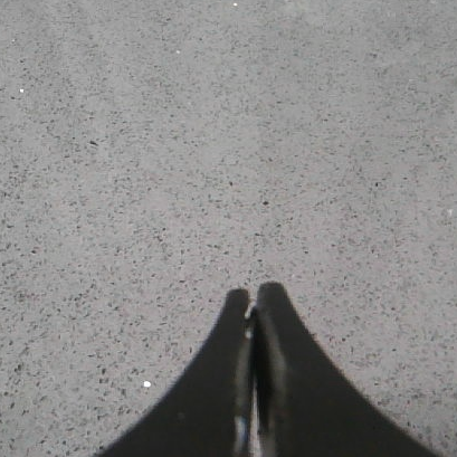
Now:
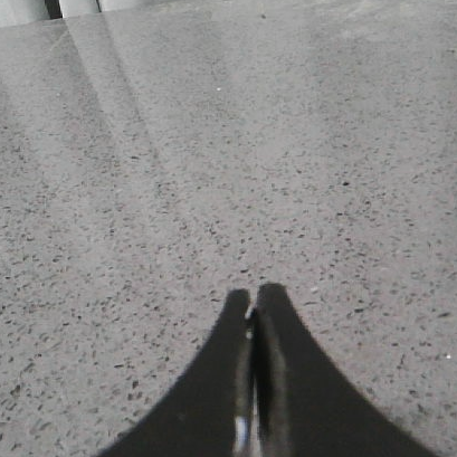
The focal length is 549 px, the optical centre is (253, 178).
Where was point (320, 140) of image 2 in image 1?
[251, 149]
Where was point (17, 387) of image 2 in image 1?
[19, 366]
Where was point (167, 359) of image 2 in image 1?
[125, 353]
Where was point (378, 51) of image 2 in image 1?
[313, 41]
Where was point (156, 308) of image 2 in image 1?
[117, 308]
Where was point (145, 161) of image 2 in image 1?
[103, 149]
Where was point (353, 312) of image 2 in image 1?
hidden
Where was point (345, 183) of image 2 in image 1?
[265, 203]
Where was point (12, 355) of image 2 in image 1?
[12, 339]
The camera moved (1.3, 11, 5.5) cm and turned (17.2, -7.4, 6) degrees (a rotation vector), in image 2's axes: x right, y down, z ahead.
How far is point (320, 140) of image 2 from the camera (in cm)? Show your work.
Match in image 1: (251, 149)
Lens distortion: small
With the camera's turn undone = (251, 149) rotated by (-17.2, 7.4, -6) degrees = (329, 314)
Disparity in y = 314 - 140 = 174 px
Pixels from centre = 314 - 178 = 136 px
Depth = (focal length * move down - pixels from centre * move ahead) / disparity = (549 * 11 - 136 * 5.5) / 174 = (6039 - 748) / 174 = 5291 / 174 = 30.4 cm
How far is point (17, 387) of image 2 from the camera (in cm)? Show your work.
Match in image 1: (19, 366)
Lens distortion: small
With the camera's turn undone = (19, 366) rotated by (-17.2, 7.4, -6) degrees = (99, 588)
Disparity in y = 588 - 387 = 201 px
Pixels from centre = 588 - 178 = 410 px
Depth = (focal length * move down - pixels from centre * move ahead) / disparity = (549 * 11 - 410 * 5.5) / 201 = (6039 - 2255) / 201 = 3784 / 201 = 18.8 cm
